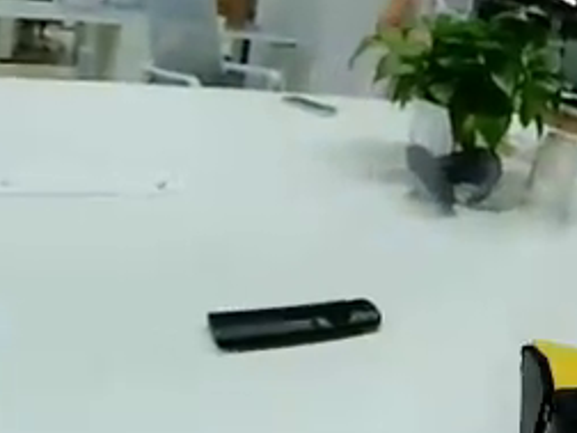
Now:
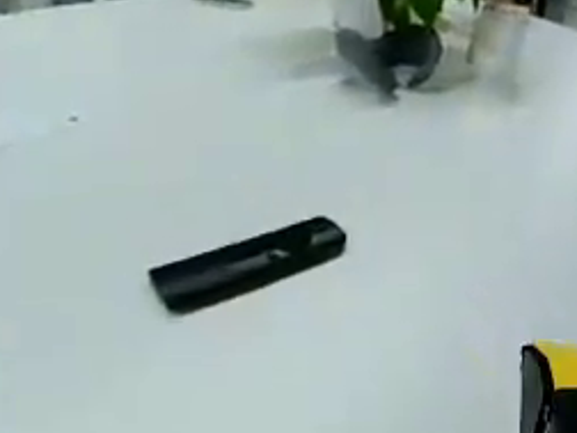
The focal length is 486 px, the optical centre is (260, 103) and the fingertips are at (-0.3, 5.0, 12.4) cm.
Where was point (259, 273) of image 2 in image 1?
[304, 334]
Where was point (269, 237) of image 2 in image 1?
[316, 307]
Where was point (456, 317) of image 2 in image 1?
[470, 395]
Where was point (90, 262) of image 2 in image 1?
[156, 302]
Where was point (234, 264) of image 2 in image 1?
[283, 323]
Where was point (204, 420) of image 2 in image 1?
out of view
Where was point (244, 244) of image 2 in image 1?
[294, 309]
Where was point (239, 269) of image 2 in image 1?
[287, 327]
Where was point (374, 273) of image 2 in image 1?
[405, 350]
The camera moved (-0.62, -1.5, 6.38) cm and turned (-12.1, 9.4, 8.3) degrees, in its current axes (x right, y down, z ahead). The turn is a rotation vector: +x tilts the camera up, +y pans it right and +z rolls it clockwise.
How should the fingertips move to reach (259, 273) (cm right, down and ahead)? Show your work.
In image 1: (304, 334)
Lens distortion: too large to triangulate
Estimated depth ≈ 32.3 cm
Right of the camera ≈ -0.1 cm
Down from the camera ≈ 11.8 cm
From the fingertips = (right, down, depth) − fingertips = (-0.1, 11.8, 32.3) − (-0.3, 5.0, 12.4) = (0.2, 6.8, 19.9) cm
Between the fingers? no
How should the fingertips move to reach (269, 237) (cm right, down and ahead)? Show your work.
In image 1: (316, 307)
Lens distortion: too large to triangulate
Estimated depth ≈ 35.6 cm
Right of the camera ≈ 0.6 cm
Down from the camera ≈ 10.1 cm
From the fingertips = (right, down, depth) − fingertips = (0.6, 10.1, 35.6) − (-0.3, 5.0, 12.4) = (0.9, 5.1, 23.2) cm
Between the fingers? no
